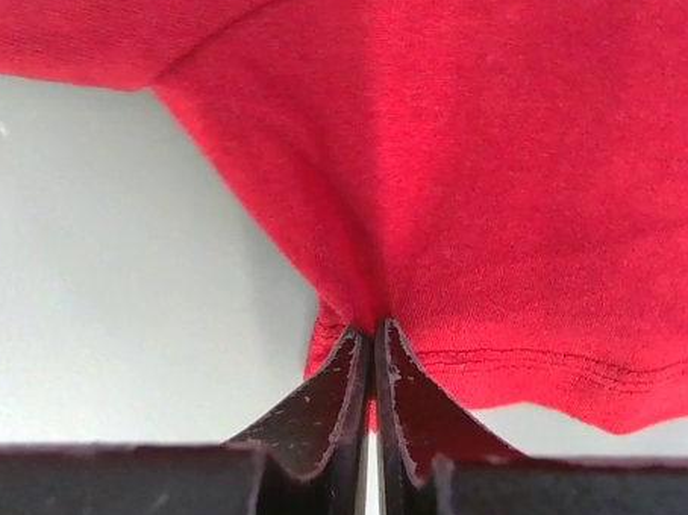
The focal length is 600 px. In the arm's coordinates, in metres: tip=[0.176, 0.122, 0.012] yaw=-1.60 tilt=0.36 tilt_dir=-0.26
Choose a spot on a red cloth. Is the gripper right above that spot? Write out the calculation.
Red cloth: at (547, 121)
Where the gripper would land: (372, 319)
Error right in the picture ~ 0.040 m
Error up in the picture ~ 0.050 m
Picture right, in the arm's axes = (cos(yaw), sin(yaw)) = (cos(-1.60), sin(-1.60)) = (-0.029, -1.000)
Picture up, in the arm's axes = (-sin(yaw), cos(yaw)) = (1.000, -0.029)
Move = error right * picture right + error up * picture up = 0.040 * (-0.029, -1.000) + 0.050 * (1.000, -0.029) = (0.049, -0.041) m
New position = tip + move = (0.176, 0.122) + (0.049, -0.041) = (0.225, 0.081) m
Distance to move = sqrt(0.049**2 + (-0.041)**2) = 0.064 m
Lined up (within 0.02 m)? 0.064 >= 0.02, so no
